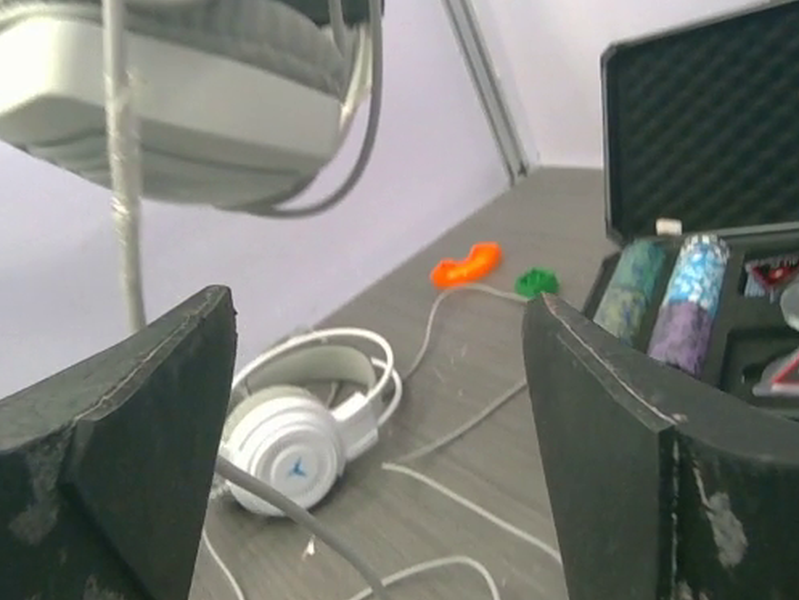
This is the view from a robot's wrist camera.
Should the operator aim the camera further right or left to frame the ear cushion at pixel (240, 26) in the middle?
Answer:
Left.
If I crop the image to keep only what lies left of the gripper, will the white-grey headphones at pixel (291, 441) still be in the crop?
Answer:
Yes.
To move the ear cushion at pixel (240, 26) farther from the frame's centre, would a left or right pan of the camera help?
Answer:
Right.
